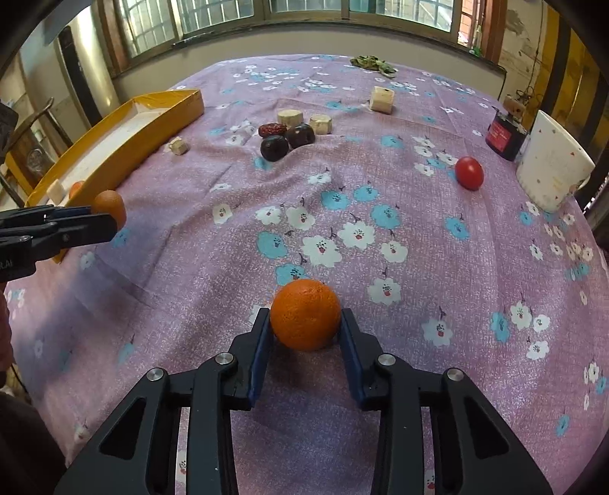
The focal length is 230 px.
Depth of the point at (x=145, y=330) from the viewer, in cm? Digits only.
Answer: 12.3
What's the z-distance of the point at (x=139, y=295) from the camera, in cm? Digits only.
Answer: 13.7
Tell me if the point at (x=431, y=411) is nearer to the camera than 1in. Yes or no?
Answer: no
